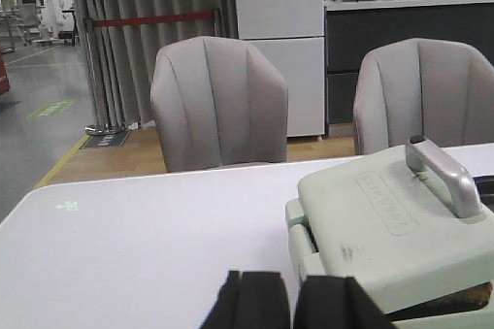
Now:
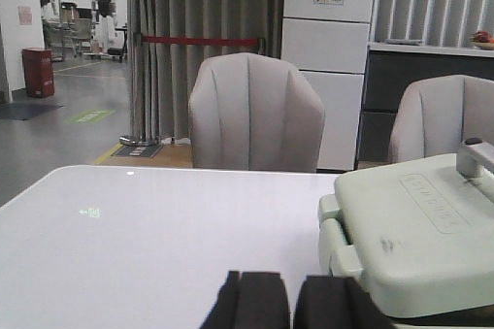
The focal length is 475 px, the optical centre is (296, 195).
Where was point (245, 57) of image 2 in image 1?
[201, 41]
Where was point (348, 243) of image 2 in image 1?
[315, 249]
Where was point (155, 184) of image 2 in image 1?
[130, 196]
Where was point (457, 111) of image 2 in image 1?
[415, 75]
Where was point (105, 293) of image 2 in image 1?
[98, 321]
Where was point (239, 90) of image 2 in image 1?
[199, 76]
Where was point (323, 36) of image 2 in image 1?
[278, 2]
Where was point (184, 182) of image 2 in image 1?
[158, 190]
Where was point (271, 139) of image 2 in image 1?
[238, 121]
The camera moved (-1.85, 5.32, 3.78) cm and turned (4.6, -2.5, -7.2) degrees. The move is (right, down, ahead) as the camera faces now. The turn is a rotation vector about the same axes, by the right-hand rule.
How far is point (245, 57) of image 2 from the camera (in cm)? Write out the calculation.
Same point in image 1: (201, 41)
Lens distortion: small
With the camera's turn undone = (201, 41) rotated by (-4.6, 2.5, 7.2) degrees = (241, 74)
Disparity in y = 74 − 57 = 17 px
Pixels from centre = 74 − 195 = -121 px
Depth = (focal length × move down − pixels from centre × move ahead) / disparity = (475 × 5.32 − (-121) × 3.78) / 17 = (2527 − (-457.38)) / 17 = 2984.38 / 17 = 175.6 cm
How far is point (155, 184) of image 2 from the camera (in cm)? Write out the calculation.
Same point in image 1: (130, 196)
Lens distortion: small
With the camera's turn undone = (130, 196) rotated by (-4.6, 2.5, 7.2) degrees = (151, 215)
Disparity in y = 215 − 184 = 31 px
Pixels from centre = 215 − 195 = 20 px
Depth = (focal length × move down − pixels from centre × move ahead) / disparity = (475 × 5.32 − 20 × 3.78) / 31 = (2527 − 75.6) / 31 = 2451.4 / 31 = 79.1 cm
